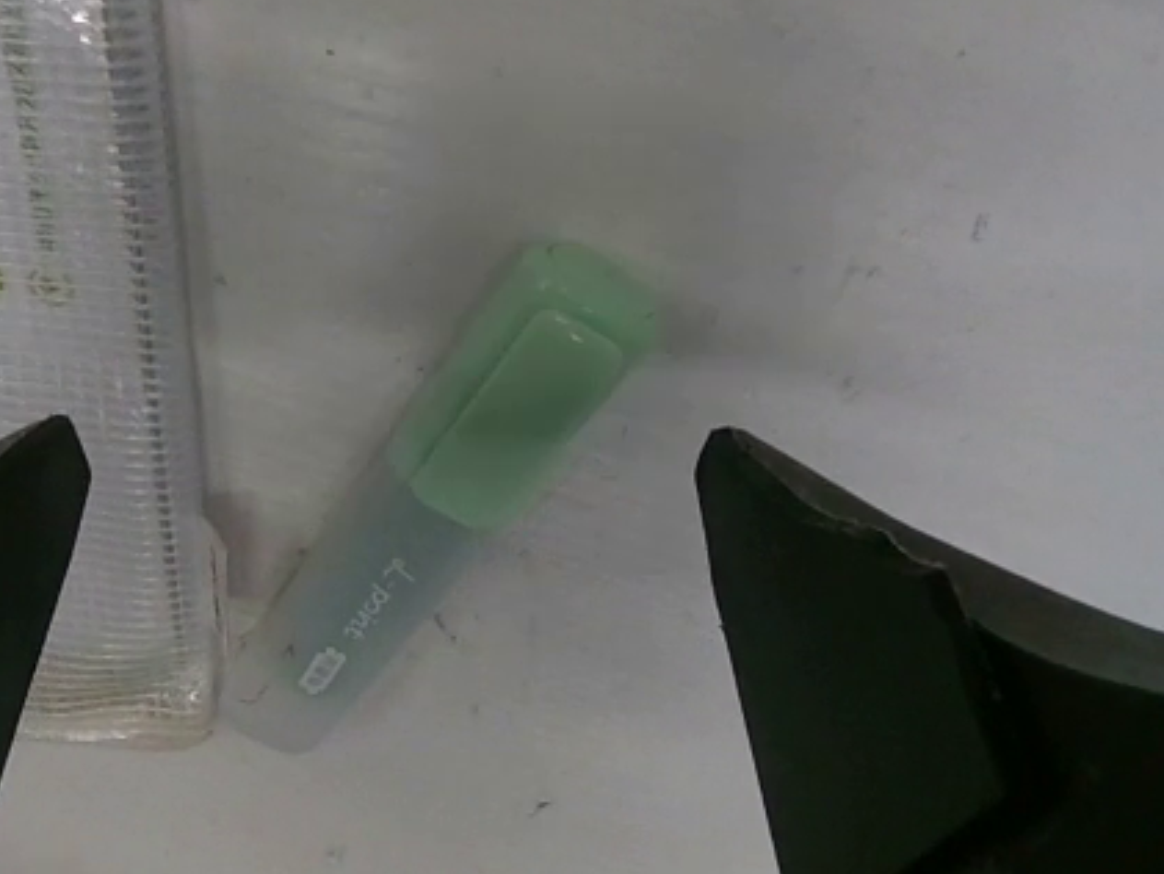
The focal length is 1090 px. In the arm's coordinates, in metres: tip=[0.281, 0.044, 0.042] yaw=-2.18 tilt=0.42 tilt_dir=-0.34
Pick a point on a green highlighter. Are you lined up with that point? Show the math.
Green highlighter: pixel (485, 435)
Where the gripper would land: (417, 350)
Gap right in the picture: about 0.011 m
Gap up in the picture: about -0.009 m
Picture right, in the arm's axes = (cos(yaw), sin(yaw)) = (cos(-2.18), sin(-2.18)) = (-0.572, -0.820)
Picture up, in the arm's axes = (-sin(yaw), cos(yaw)) = (0.820, -0.572)
Move = gap right * picture right + gap up * picture up = 0.011 * (-0.572, -0.820) + (-0.009) * (0.820, -0.572) = (-0.014, -0.004) m
Goal = tip + move = (0.281, 0.044) + (-0.014, -0.004) = (0.267, 0.040) m
Distance to move = sqrt((-0.014)^2 + (-0.004)^2) = 0.015 m
Lined up (within 0.02 m)? 0.015 < 0.02, so yes
